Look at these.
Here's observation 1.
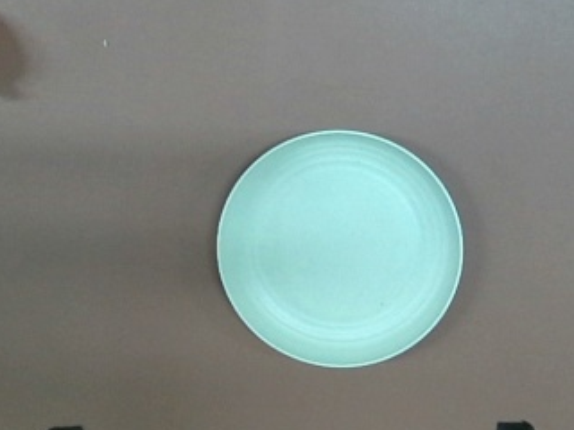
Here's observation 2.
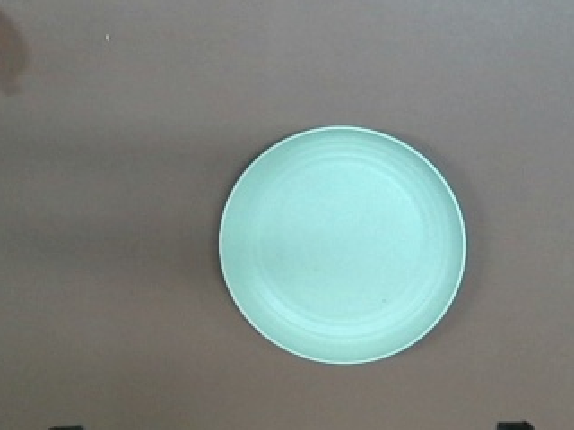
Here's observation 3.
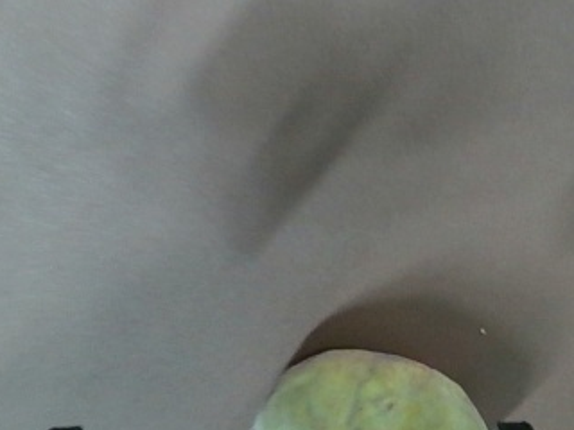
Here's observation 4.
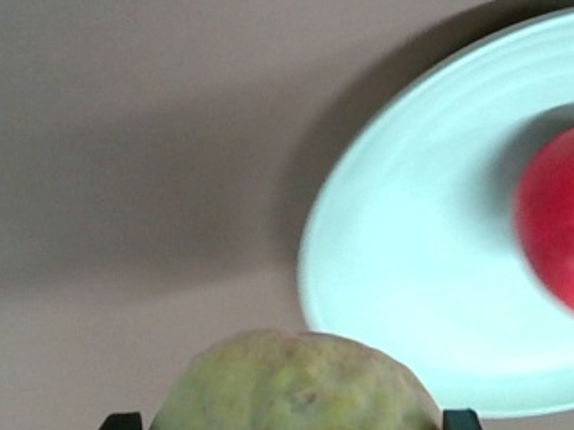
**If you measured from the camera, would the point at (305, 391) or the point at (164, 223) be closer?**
I'd say the point at (305, 391).

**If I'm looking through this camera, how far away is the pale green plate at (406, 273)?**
The depth is 30.6 centimetres.

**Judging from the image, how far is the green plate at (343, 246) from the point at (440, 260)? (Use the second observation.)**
They're about 9.0 centimetres apart.

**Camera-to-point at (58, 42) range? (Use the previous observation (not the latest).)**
18.8 centimetres, roughly.

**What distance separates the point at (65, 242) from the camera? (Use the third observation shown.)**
The camera is 21.7 centimetres from the point at (65, 242).

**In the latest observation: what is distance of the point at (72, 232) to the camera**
About 29.5 centimetres.

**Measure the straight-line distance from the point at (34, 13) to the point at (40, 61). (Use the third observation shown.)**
1.3 centimetres

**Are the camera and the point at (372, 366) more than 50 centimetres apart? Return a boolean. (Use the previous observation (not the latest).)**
false

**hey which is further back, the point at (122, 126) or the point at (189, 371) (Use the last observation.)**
The point at (122, 126), by depth.

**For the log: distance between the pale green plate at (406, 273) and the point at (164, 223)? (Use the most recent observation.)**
My estimate is 10.7 centimetres.

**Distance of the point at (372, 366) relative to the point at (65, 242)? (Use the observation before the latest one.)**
About 10.1 centimetres.

